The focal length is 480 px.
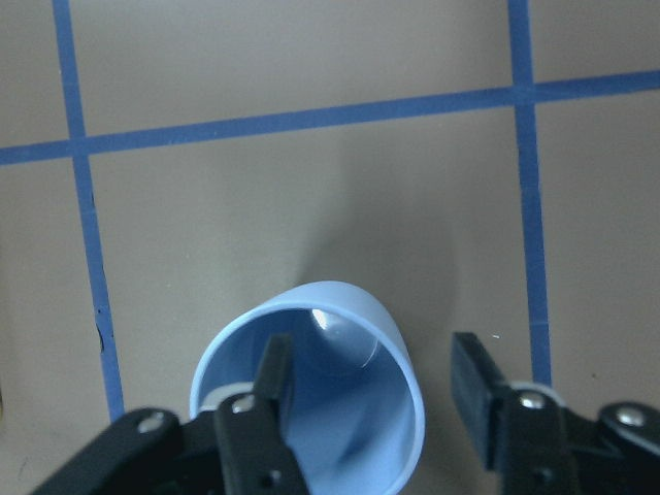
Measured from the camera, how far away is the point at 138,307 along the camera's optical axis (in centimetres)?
27.1

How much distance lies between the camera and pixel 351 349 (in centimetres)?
25.7

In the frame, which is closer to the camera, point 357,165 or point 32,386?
point 357,165

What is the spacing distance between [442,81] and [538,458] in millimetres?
199

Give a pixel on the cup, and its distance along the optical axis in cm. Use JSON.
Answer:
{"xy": [339, 310], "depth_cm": 17.5}

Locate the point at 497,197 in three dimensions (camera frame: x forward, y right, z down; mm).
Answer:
(244, 80, -24)

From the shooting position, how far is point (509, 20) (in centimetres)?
23.6

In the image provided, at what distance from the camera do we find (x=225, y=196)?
0.852 feet

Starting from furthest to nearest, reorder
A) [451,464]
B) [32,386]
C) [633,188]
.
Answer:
[32,386] → [451,464] → [633,188]

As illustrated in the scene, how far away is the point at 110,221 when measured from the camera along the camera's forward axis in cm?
26.8

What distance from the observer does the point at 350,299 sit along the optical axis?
20.5 centimetres

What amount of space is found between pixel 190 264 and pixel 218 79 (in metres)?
0.10

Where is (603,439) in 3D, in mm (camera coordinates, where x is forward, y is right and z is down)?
(104, 57, 42)

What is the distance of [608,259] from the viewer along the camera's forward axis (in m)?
0.24

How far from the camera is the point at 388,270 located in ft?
0.83

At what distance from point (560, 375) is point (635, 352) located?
3.9 centimetres

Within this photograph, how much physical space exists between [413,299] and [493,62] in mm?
126

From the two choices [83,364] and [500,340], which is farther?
[83,364]
